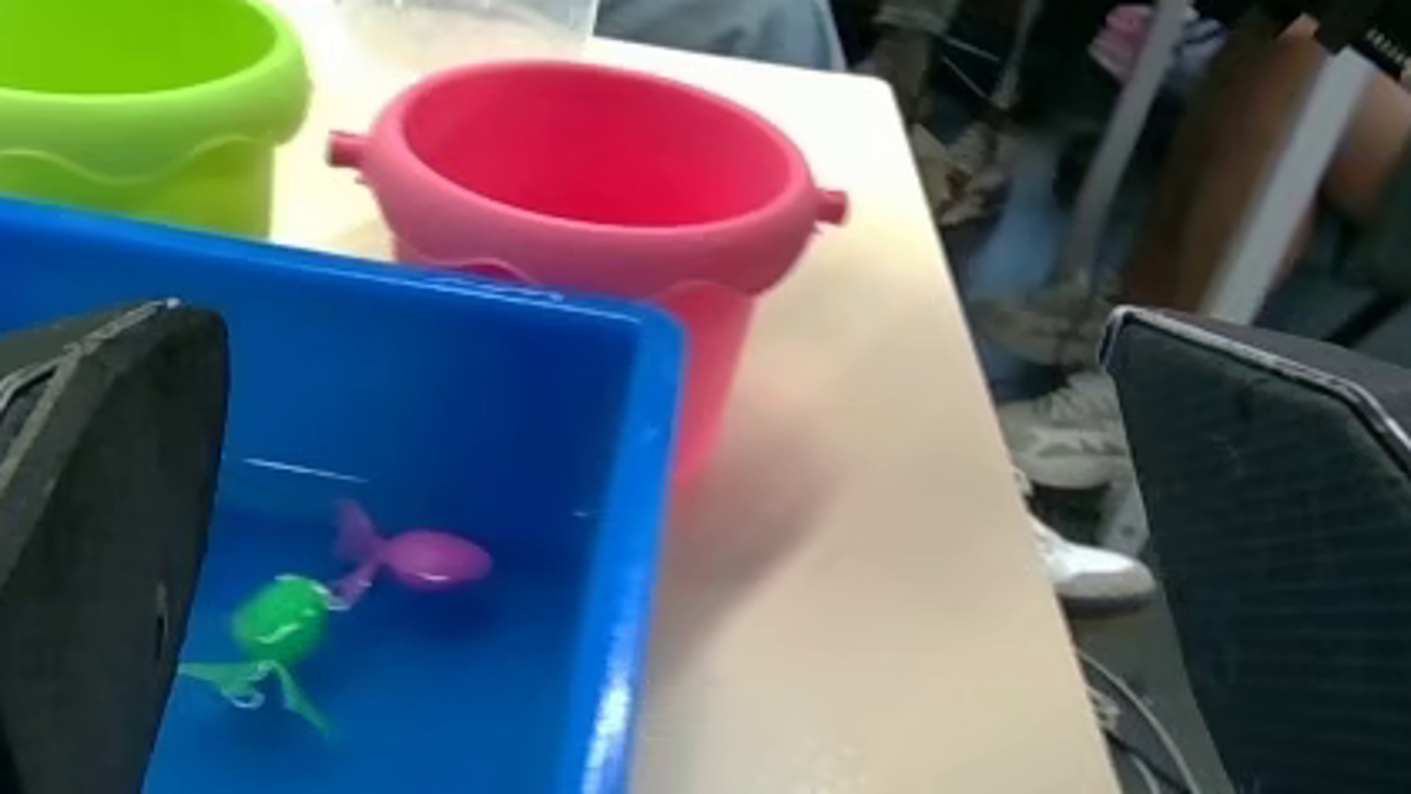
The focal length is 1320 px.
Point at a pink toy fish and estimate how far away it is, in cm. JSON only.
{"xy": [430, 561], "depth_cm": 30.0}
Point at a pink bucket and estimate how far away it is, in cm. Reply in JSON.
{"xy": [564, 175], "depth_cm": 38.2}
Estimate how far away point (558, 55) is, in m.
0.47
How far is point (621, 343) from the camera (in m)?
0.28
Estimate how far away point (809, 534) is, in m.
0.36
